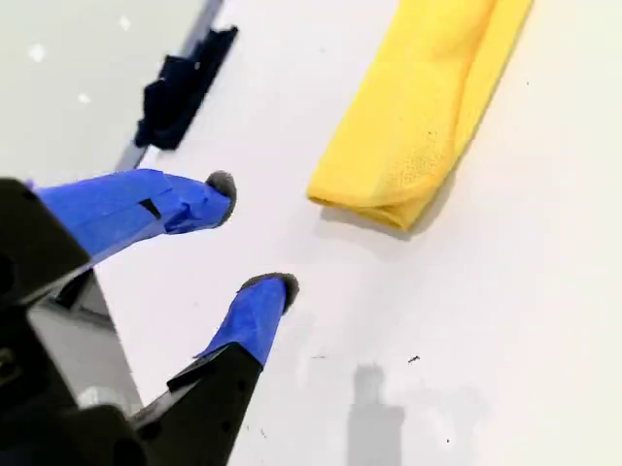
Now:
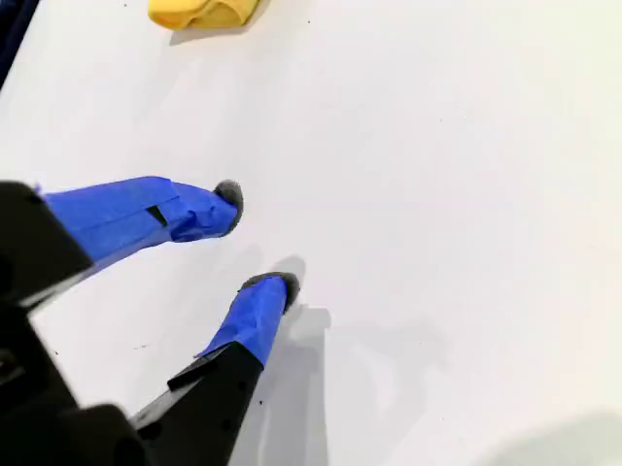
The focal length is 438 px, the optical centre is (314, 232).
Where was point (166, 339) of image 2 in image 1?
[333, 363]
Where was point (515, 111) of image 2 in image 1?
out of view
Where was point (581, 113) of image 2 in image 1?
out of view
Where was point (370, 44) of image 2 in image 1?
[587, 112]
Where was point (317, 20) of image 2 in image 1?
[522, 81]
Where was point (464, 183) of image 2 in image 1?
out of view
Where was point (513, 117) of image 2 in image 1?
out of view
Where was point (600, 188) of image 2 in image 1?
out of view
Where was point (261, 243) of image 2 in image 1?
[443, 291]
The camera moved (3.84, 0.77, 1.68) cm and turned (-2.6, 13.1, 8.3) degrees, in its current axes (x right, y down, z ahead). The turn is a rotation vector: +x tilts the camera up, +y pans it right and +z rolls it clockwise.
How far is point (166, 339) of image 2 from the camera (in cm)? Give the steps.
Match in image 1: (333, 363)
Lens distortion: small
With the camera's turn undone = (333, 363) rotated by (2.6, -13.1, -8.3) degrees = (250, 346)
Disparity in x = 250 - 166 = 84 px
Pixels from centre = 250 - 314 = -64 px
Depth = (focal length × move right - pixels from centre × move ahead) / disparity = (438 × 3.84 - (-64) × 1.68) / 84 = (1681.92 - (-107.52)) / 84 = 1789.44 / 84 = 21.3 cm
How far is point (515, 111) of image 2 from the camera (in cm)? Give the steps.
Match in image 1: out of view, so can't triangulate
Estimated depth ≈ 14.1 cm
